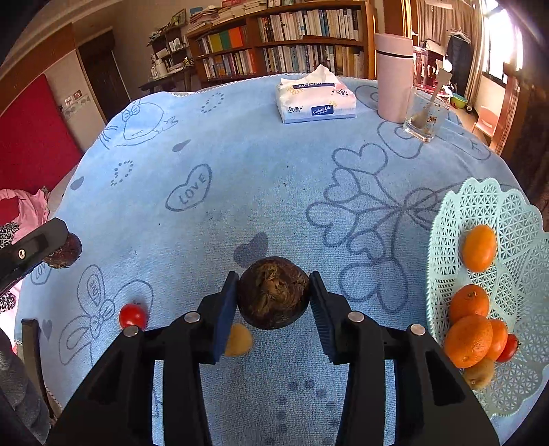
If you were aiming the camera, would you swing it left or right to put the pink flask dead centre?
Right.

Which direction, as seen by the camera, would carry the round dark brown fruit at pixel (273, 296) toward the pink flask rather than away from it: right or left?
Right.

A scanner reads this picture one horizontal line at a time, beginning with the bottom line. Which of the small yellow fruit at pixel (238, 339) or the pink flask does it reach first?
The small yellow fruit.

Suppose the wrist-camera picture is spun 180 degrees. Of the pink flask or the small yellow fruit at pixel (238, 339), which ends up closer to the image's top?
The small yellow fruit.

If the pink flask gets picked up only if it is not farther from the camera than the round dark brown fruit at pixel (273, 296), does the pink flask get picked up?
No.

If someone denied that the small yellow fruit at pixel (238, 339) is nearer the camera than the pink flask, would they be wrong or right?
Wrong.

